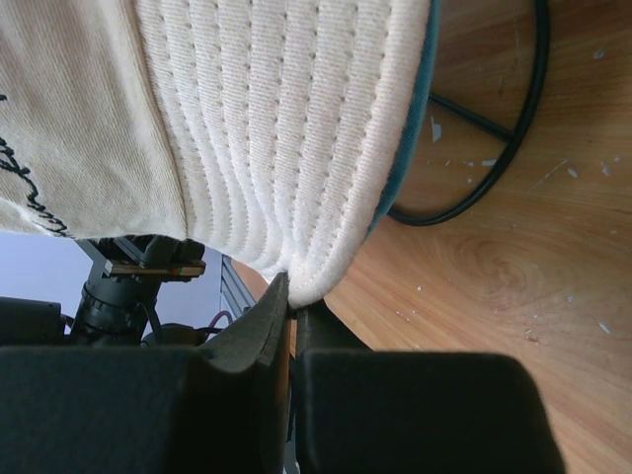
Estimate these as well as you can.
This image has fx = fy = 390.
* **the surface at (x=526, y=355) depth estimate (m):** 0.153
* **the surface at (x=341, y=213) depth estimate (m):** 0.103
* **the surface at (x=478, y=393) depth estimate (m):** 0.031
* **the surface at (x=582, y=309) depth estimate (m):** 0.134
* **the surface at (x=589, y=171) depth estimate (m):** 0.132
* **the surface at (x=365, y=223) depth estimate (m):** 0.102
